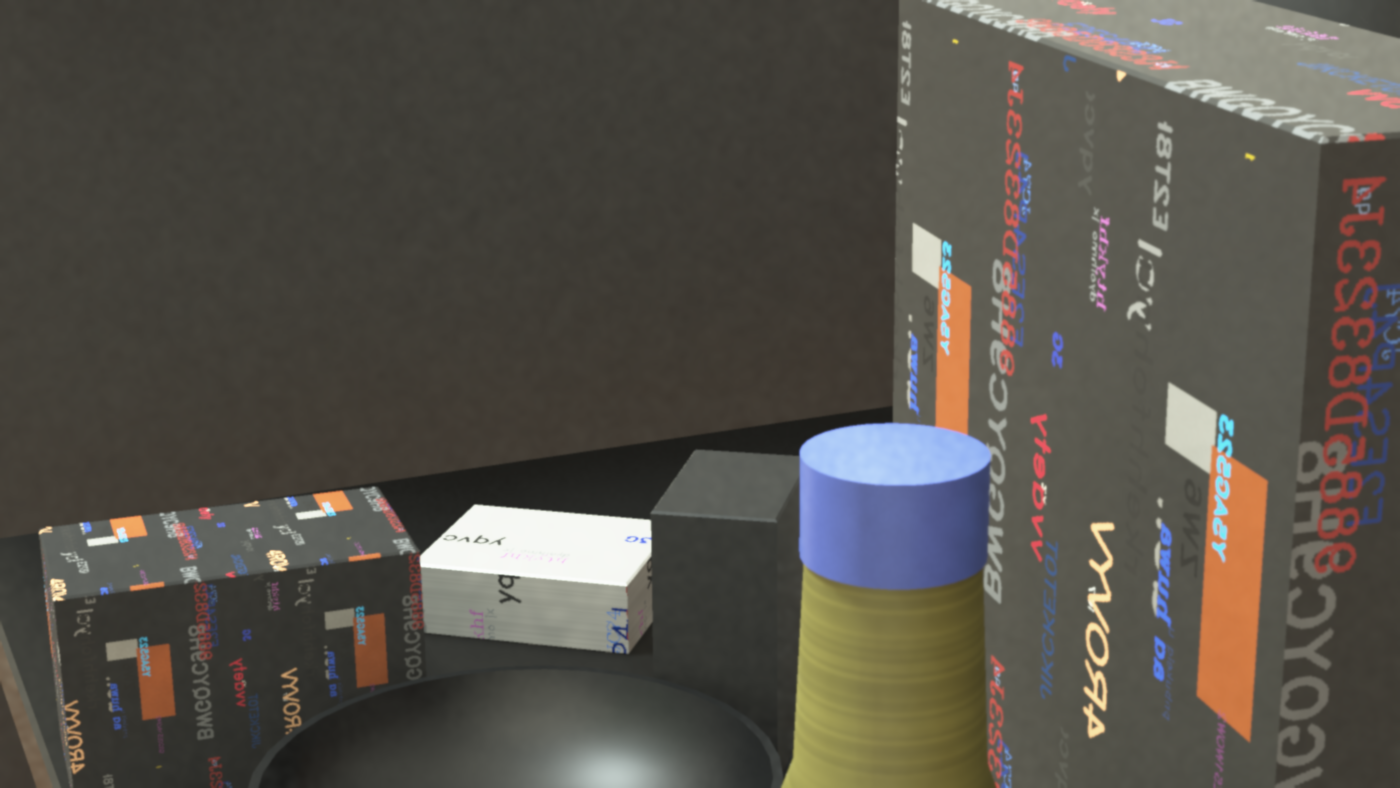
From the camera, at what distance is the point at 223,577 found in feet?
2.374

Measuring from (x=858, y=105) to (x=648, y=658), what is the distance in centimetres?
44.7

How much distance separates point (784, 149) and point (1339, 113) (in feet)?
2.786

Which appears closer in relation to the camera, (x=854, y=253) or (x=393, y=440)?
(x=393, y=440)

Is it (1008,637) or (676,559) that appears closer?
(1008,637)

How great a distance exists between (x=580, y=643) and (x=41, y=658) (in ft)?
0.666

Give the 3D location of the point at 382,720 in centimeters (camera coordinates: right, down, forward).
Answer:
(-10.2, 10.5, 72.7)

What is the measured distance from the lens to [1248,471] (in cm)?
36.0

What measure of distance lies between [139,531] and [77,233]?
332mm

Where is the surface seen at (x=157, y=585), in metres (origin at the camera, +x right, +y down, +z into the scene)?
(-0.172, 0.061, 0.717)

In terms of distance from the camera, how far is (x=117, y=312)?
1.073 metres

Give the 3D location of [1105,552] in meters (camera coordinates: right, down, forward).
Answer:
(0.074, 0.029, 0.416)

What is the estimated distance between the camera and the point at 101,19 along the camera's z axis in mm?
1033

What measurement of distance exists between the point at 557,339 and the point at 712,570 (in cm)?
45.5

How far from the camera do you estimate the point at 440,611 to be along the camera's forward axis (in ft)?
2.841

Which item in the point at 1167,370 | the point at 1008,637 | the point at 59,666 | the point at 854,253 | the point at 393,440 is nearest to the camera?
the point at 1167,370

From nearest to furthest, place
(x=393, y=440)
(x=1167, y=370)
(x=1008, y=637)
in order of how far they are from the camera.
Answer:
(x=1167, y=370) → (x=1008, y=637) → (x=393, y=440)

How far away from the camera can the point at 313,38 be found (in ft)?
3.526

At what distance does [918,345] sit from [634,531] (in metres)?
0.401

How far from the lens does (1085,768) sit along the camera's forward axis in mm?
434

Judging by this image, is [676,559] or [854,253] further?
[854,253]

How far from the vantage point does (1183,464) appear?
0.382m

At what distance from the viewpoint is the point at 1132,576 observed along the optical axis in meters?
0.406
